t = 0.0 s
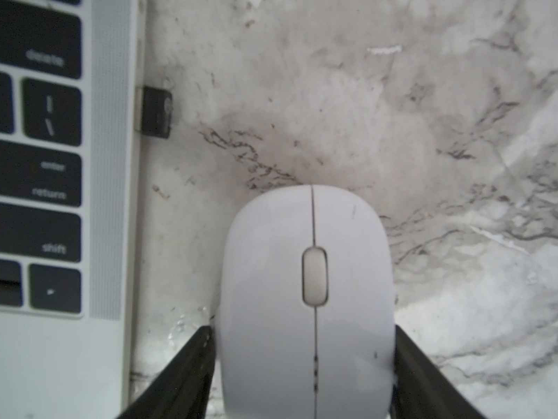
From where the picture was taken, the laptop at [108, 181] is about 8.2 centimetres away.
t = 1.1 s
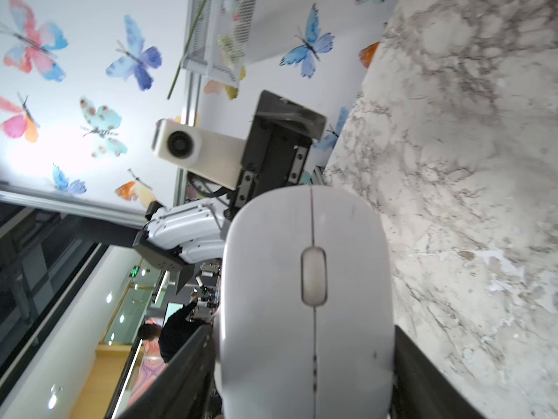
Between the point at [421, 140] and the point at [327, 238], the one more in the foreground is the point at [327, 238].
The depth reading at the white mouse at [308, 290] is 7.2 centimetres.
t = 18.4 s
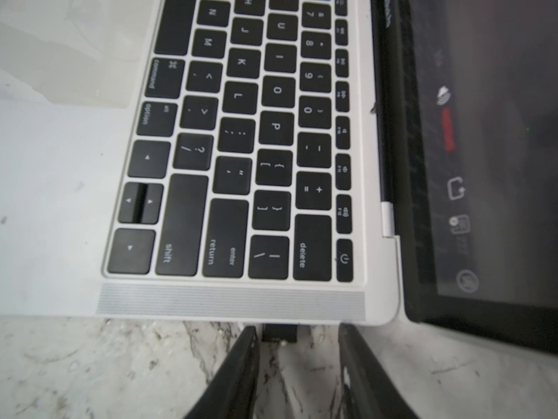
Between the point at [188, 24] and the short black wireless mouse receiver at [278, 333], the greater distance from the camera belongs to the point at [188, 24].
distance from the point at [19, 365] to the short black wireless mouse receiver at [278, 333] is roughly 10.0 centimetres
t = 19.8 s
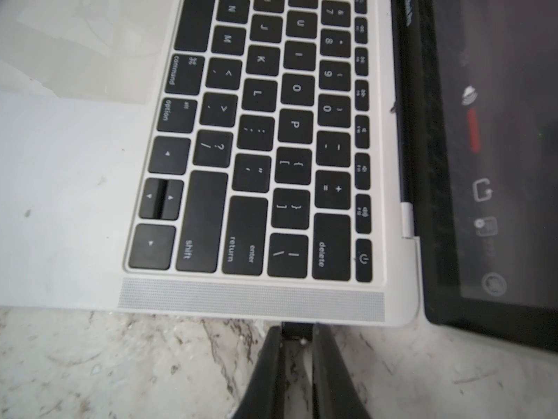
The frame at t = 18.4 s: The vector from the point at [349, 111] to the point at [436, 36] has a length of 4.4 centimetres.
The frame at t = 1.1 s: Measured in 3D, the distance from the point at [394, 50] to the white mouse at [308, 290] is 54.8 centimetres.
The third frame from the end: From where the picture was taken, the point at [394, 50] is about 45.4 centimetres away.
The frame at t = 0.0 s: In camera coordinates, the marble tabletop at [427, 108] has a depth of 8.7 centimetres.
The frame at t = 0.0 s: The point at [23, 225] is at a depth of 8.4 centimetres.
